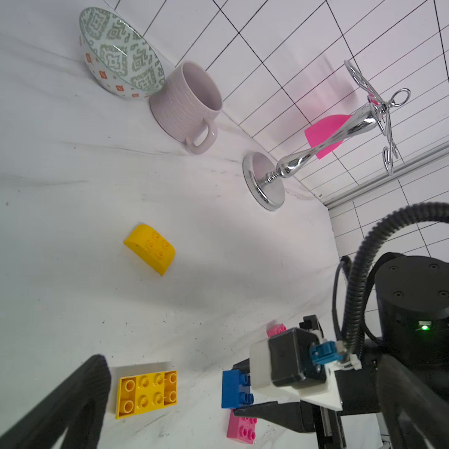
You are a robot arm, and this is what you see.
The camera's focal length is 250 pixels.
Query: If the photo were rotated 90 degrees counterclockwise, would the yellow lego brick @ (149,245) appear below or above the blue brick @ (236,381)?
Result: below
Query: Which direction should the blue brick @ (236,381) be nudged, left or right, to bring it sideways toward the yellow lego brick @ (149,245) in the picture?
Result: left
